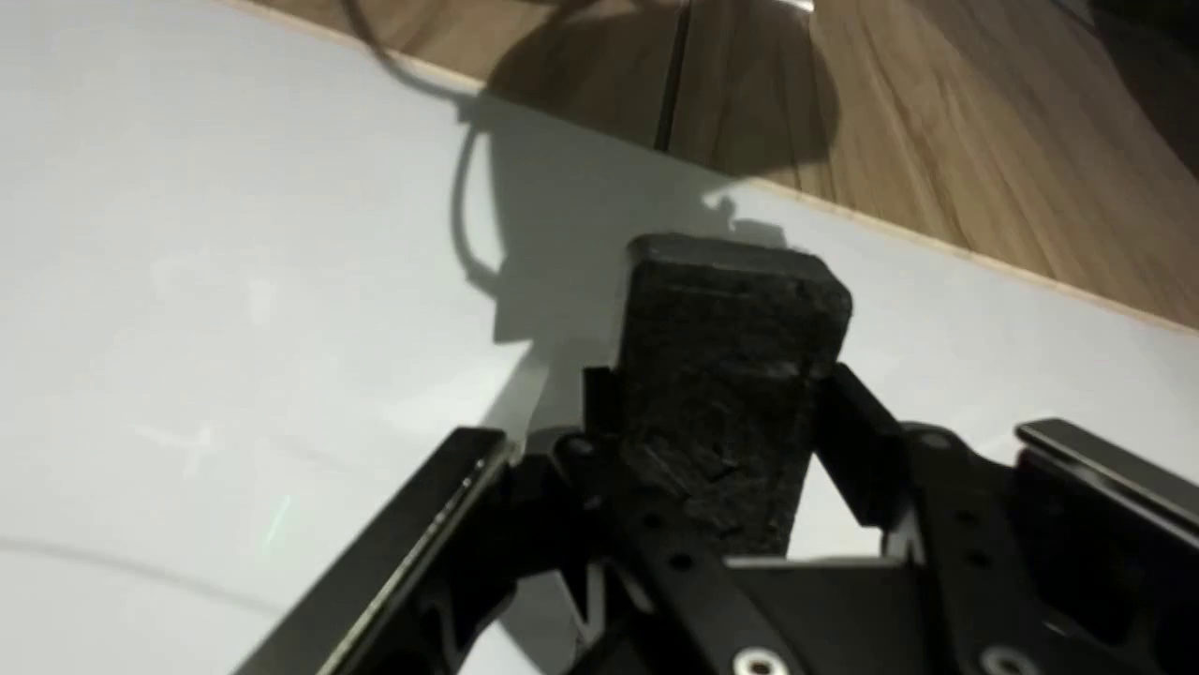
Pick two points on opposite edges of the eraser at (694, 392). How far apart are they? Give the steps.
Real size ≈ 4.4 cm
Edge pixels: (618, 381), (813, 411)
Size in pixels = sqrt((813 - 618)^2 + (411 - 381)^2) = 197 px
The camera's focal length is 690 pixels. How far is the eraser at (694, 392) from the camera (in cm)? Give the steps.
Distance from the camera = focal length * real size / size in pixels = 690 * 4.4 / 197 = 15.4 cm
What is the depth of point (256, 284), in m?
0.34
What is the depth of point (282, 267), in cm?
34.8
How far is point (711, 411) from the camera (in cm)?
15.4
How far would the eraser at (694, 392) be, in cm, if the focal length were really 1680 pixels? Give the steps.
Distance from the camera = focal length * real size / size in pixels = 1680 * 4.4 / 197 = 37.5 cm
